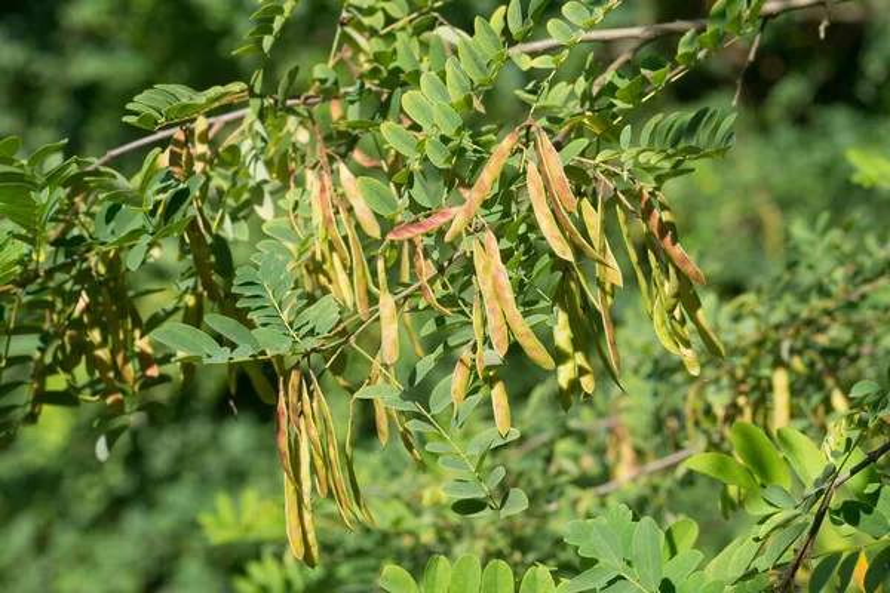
the seed pod at x=306, y=500 range from camera: 85.8 centimetres
the dried pod at x=512, y=307 range from camera: 80.9 centimetres
the reddish seed pod at x=482, y=186 range from camera: 81.9 centimetres
the surface at x=810, y=390 range from camera: 128.7 centimetres
